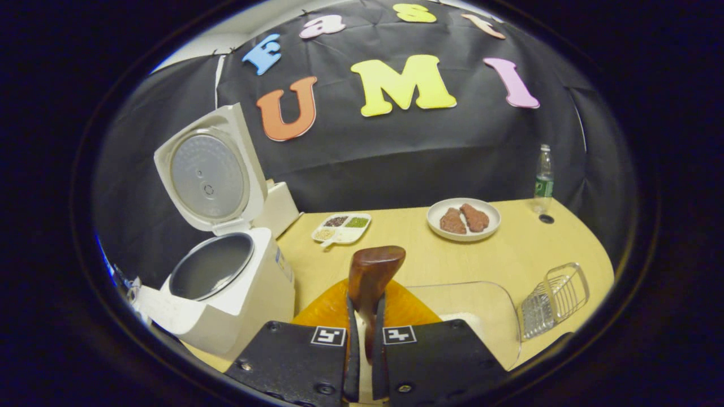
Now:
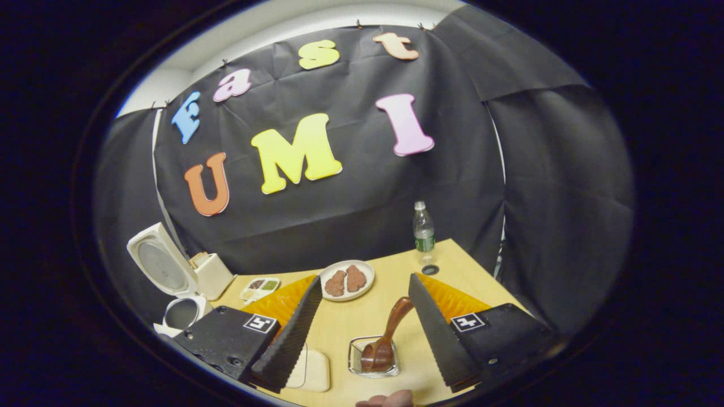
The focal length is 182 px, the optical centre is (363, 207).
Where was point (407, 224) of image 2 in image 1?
[509, 175]
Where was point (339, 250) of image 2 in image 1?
[440, 190]
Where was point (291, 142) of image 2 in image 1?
[399, 72]
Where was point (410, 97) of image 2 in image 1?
[512, 64]
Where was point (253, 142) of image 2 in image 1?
[354, 68]
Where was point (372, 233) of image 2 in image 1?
[480, 177]
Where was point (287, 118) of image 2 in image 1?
[393, 54]
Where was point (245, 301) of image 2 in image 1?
[321, 242]
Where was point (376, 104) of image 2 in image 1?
[484, 60]
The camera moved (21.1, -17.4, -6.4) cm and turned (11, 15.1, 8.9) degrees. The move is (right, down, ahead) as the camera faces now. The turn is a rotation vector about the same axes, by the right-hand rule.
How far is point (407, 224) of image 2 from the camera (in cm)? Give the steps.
Match in image 1: (509, 175)
Lens distortion: too large to triangulate
Depth by eye ≈ 72.2 cm
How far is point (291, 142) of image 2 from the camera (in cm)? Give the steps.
Match in image 1: (399, 72)
Lens distortion: too large to triangulate
Depth by eye ≈ 67.8 cm
